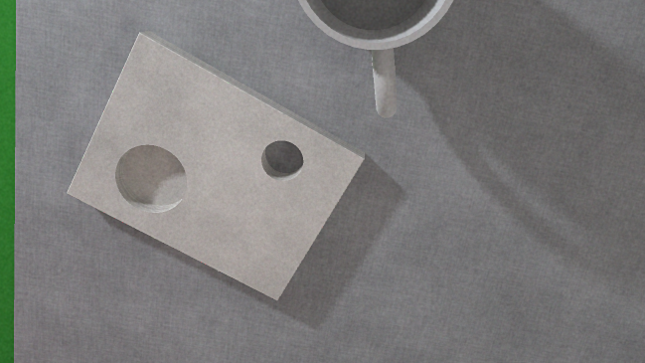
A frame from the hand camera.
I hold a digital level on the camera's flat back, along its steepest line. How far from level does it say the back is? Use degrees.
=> 19
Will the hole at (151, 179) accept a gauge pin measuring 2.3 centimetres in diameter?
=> Yes.
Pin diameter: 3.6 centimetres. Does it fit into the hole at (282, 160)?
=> No.
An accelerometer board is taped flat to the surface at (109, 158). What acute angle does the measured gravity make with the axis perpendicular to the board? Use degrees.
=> 0
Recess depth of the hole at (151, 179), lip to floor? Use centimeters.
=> 1.2
